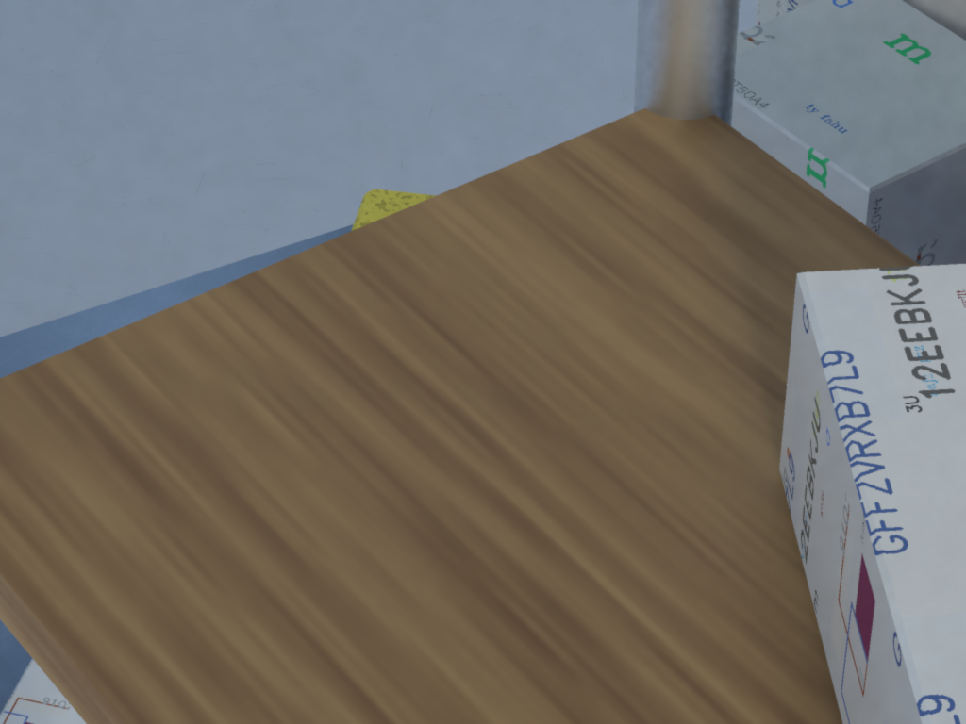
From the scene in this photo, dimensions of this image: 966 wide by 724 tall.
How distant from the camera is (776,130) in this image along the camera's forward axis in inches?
27.75

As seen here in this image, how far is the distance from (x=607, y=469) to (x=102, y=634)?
7.8 cm

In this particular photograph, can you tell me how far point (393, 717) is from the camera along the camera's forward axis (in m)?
0.379

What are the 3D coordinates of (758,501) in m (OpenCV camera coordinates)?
(0.040, 0.020, 0.412)

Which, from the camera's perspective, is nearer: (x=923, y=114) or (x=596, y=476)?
(x=596, y=476)

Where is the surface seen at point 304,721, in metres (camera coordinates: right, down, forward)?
(-0.024, 0.048, 0.378)

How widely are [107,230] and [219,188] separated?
107mm

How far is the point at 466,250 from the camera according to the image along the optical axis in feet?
1.501

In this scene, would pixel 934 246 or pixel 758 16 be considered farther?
pixel 758 16

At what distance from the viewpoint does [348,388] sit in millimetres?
431

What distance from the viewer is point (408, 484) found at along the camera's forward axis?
1.360 feet

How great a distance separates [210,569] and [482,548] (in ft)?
0.126

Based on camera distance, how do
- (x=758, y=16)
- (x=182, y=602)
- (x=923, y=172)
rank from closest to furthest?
1. (x=182, y=602)
2. (x=923, y=172)
3. (x=758, y=16)

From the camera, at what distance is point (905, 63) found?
0.725 metres

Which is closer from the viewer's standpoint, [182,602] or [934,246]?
[182,602]

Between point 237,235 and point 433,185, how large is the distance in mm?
176

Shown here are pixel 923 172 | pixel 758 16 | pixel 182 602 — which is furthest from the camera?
pixel 758 16

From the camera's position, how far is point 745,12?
8.622 feet

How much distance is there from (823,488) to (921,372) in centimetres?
2.1

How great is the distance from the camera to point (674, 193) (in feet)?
1.540

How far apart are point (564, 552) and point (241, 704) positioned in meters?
0.053

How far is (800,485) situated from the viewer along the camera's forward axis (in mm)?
399

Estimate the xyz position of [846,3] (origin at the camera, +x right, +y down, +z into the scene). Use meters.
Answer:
(0.095, -0.094, 0.747)
